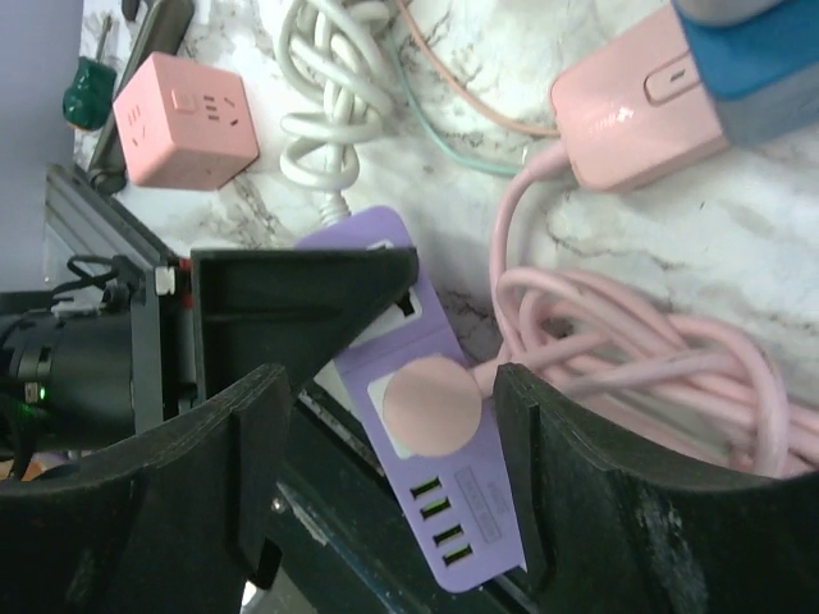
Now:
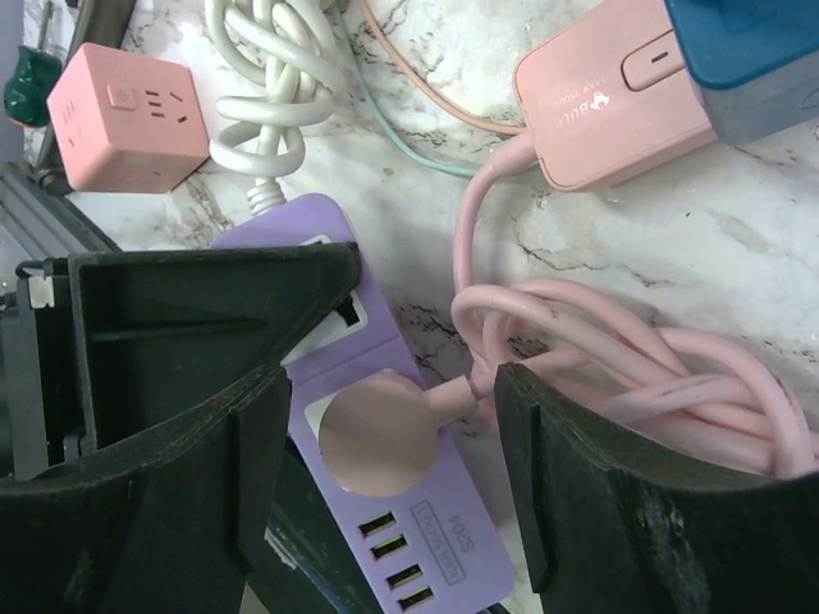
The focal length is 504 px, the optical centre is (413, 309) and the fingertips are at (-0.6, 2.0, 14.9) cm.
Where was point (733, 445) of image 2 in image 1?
[722, 409]
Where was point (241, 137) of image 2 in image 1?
[302, 151]
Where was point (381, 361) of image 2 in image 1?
[433, 346]
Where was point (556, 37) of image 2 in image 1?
[587, 58]
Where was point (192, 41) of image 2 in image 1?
[245, 52]
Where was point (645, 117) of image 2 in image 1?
[665, 127]
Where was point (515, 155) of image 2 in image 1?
[549, 161]
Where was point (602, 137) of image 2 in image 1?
[627, 144]
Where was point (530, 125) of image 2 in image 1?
[563, 134]
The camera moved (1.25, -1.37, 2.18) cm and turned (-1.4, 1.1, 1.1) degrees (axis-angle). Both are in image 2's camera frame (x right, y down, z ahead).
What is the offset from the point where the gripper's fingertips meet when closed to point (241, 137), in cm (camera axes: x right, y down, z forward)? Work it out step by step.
In image 1: (302, 151)
Lens distortion: small
Corrected for the turn = (302, 151) rotated by (1.4, -1.1, -1.1) degrees = (288, 139)
Disparity in x = 288 − 241 = 47 px
Pixels from centre = 288 − 413 = -125 px
Depth = (focal length × move right − pixels from centre × move ahead) ÷ disparity = (504 × 1.25 − (-125) × 2.18) ÷ 47 = (630 − (-272.5)) ÷ 47 = 902.5 ÷ 47 = 19.2 cm
Right of the camera = (x − centre x) × depth ÷ focal length = (241 − 413) × 19.2 ÷ 504 = -6.6 cm
Down from the camera = (y − centre y) × depth ÷ focal length = (137 − 309) × 19.2 ÷ 504 = -6.6 cm
Offset = (right, down, depth) − fingertips = (-6.6, -6.6, 19.2) − (-0.6, 2.0, 14.9) = (-6.0, -8.6, 4.3) cm
Between the fingers? no
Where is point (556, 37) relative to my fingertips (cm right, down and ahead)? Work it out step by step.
In image 1: (587, 58)
Lens distortion: too large to triangulate
Estimated depth ≈ 14.0 cm
Right of the camera = (x − centre x) × depth ÷ focal length = (556 − 413) × 14.0 ÷ 504 = 4.0 cm
Down from the camera = (y − centre y) × depth ÷ focal length = (37 − 309) × 14.0 ÷ 504 = -7.6 cm
Offset = (right, down, depth) − fingertips = (4.0, -7.6, 14.0) − (-0.6, 2.0, 14.9) = (4.6, -9.6, -0.9) cm
Between the fingers? no
